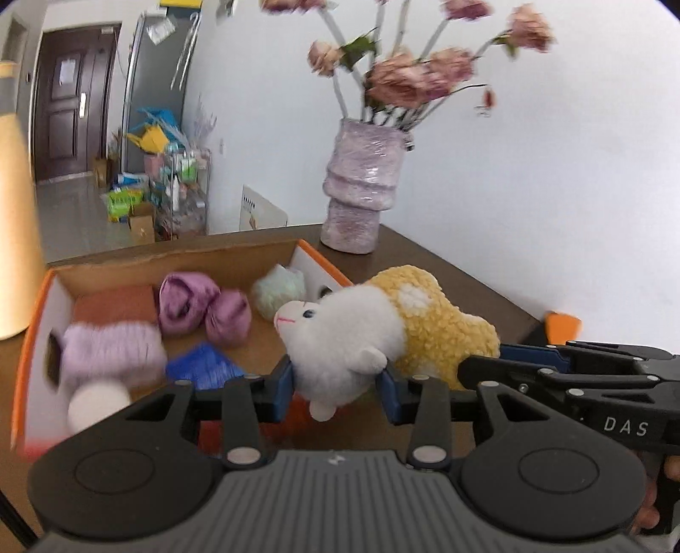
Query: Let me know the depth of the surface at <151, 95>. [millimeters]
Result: 2031 mm
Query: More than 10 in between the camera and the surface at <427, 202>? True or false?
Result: True
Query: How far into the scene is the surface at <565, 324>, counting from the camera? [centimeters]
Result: 41.2 cm
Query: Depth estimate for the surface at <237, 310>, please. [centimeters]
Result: 30.5 cm
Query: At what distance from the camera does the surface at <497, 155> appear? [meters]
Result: 0.530 m
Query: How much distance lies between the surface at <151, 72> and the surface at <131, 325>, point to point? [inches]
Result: 111.3 in
